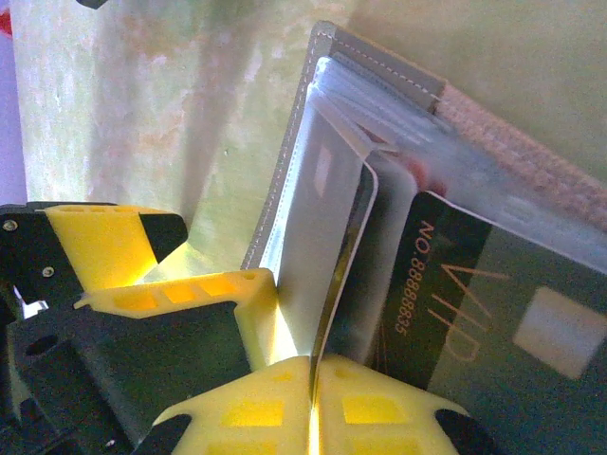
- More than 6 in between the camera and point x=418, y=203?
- no
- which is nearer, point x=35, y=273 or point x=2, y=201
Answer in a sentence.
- Between point x=2, y=201 and point x=35, y=273, the nearer to the camera turns out to be point x=35, y=273.
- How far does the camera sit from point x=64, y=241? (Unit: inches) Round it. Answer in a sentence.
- In this image, the depth of point x=64, y=241 is roughly 7 in.
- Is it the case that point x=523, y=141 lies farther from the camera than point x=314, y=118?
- no
